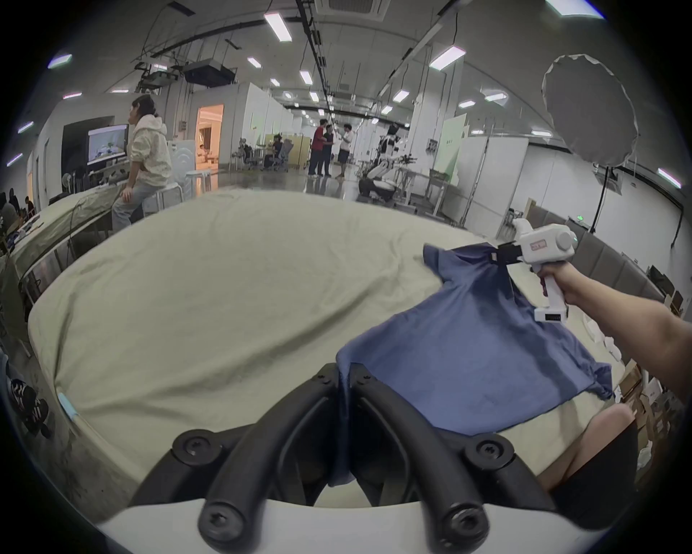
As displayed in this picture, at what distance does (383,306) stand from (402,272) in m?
0.144

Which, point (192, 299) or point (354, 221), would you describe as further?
point (354, 221)

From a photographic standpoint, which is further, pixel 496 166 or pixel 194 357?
pixel 496 166

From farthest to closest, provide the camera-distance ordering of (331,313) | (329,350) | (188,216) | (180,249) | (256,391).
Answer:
(188,216), (180,249), (331,313), (329,350), (256,391)

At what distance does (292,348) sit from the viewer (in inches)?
9.09

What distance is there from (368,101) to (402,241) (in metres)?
8.639

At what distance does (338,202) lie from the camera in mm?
944

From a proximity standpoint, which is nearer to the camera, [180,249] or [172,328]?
[172,328]

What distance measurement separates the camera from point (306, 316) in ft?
0.911

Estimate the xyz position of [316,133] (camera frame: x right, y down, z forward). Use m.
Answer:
(-0.816, -4.002, 4.753)

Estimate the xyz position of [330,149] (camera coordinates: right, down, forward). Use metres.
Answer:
(-0.450, -3.697, 5.127)

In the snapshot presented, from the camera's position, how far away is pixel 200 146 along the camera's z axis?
16.675 ft

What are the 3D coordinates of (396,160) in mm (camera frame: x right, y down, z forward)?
(998, -2296, 3513)

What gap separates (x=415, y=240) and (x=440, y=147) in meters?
4.362

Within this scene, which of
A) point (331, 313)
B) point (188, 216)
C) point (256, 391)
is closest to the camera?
point (256, 391)

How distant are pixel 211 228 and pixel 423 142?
6.345 metres

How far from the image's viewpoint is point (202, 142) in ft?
16.449

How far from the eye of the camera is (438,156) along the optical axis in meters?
3.658

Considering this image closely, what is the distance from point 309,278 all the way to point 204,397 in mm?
250

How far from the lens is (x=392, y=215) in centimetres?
94.0

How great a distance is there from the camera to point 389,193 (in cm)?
374.0

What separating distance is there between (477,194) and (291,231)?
3.557 meters

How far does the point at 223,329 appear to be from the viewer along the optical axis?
0.743 ft
